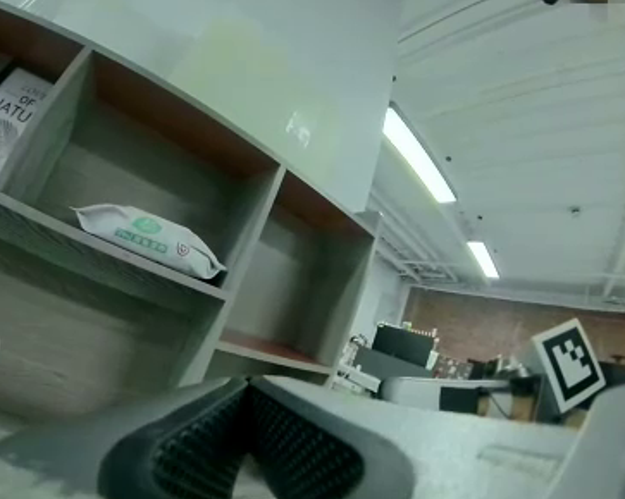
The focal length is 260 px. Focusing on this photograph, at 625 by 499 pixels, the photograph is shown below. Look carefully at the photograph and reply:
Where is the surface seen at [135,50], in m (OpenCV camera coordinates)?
(-0.297, -0.371, 0.326)

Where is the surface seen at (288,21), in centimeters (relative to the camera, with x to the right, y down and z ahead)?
(-2.8, -60.6, 56.3)

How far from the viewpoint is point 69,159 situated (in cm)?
26.8

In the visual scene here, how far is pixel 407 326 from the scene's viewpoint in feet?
8.560

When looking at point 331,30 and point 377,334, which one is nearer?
point 331,30

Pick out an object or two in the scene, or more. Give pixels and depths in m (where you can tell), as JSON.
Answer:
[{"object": "pack", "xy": [145, 236], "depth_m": 0.266}, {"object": "white box", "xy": [2, 121]}]

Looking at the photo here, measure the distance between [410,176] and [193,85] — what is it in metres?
2.775

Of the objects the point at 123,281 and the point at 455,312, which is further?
the point at 455,312

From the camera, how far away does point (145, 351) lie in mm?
355

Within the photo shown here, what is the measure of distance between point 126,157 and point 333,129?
1.652 ft

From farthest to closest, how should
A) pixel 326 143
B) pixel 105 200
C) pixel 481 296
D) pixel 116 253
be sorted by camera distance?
pixel 481 296, pixel 326 143, pixel 105 200, pixel 116 253

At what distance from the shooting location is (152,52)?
348mm

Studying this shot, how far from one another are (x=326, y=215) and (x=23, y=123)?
0.538 meters

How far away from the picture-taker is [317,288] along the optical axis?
585mm

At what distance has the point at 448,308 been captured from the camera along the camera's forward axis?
4.954 metres

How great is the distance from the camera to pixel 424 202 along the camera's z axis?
319.2cm

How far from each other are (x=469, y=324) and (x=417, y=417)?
5.497 m

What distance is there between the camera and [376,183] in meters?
3.127
